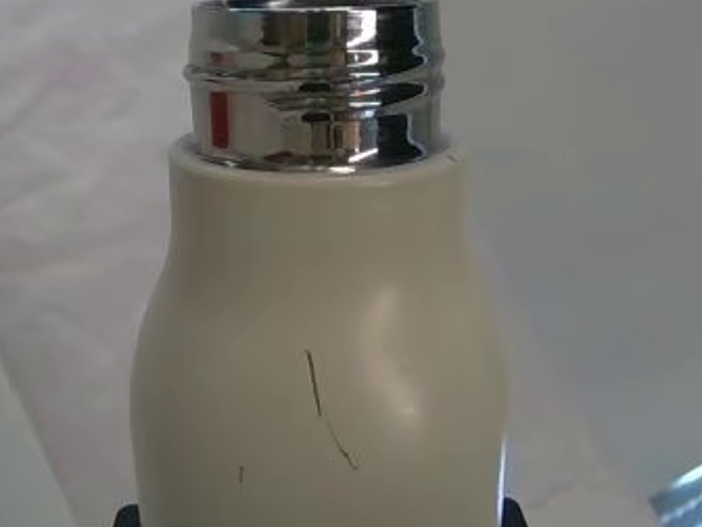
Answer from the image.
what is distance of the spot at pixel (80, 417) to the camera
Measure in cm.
Roughly 55.1 centimeters

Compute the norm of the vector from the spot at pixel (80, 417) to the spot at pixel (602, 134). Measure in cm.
Roughly 50.2 centimeters

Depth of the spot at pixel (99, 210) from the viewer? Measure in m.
Roughly 0.575 meters

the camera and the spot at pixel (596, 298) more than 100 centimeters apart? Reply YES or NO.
NO

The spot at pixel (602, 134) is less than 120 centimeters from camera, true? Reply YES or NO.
YES

